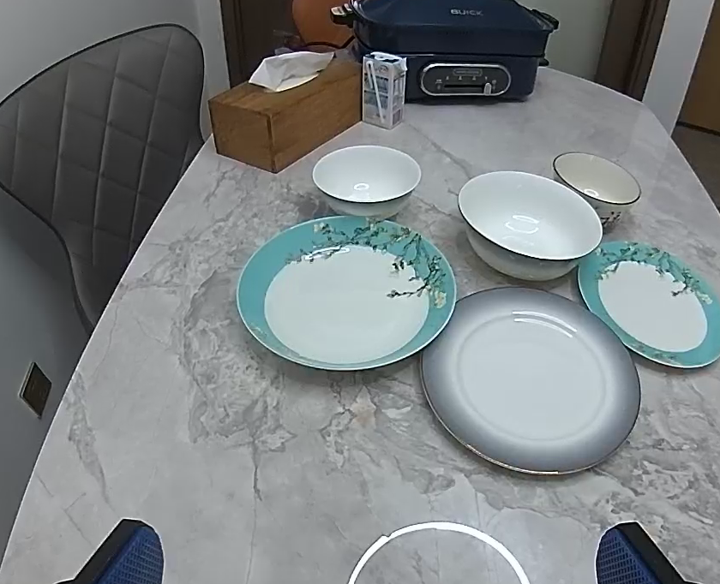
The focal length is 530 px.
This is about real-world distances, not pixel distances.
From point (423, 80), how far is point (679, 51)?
69.97 inches

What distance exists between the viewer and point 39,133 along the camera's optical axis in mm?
837

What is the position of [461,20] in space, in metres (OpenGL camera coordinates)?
(0.191, 0.545, -0.938)

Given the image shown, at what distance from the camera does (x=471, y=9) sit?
95.7cm

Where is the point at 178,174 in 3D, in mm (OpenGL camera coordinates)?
(-402, 273, -1122)

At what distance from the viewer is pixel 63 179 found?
0.910m

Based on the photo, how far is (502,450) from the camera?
45.7 centimetres

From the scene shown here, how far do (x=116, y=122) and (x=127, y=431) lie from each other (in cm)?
72.8

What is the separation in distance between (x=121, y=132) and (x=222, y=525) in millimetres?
854

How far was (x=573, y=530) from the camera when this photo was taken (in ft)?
1.314

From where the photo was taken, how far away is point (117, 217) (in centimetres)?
105.1

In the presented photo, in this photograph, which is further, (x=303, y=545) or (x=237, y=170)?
(x=237, y=170)

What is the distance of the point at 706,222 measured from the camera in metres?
0.742

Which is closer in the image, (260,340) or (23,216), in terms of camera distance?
(260,340)

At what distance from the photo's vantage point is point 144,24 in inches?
49.18

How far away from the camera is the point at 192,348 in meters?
0.558

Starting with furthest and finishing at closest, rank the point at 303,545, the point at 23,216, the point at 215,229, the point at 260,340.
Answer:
the point at 23,216, the point at 215,229, the point at 260,340, the point at 303,545

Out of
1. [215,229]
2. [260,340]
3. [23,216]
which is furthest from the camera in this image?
[23,216]

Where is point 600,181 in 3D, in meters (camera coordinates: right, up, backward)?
(0.378, 0.189, -0.775)

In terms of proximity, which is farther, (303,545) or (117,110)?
(117,110)

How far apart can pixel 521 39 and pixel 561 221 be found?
1.684ft

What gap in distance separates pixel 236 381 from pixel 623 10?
7.906 feet

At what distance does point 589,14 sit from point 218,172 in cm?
212.8
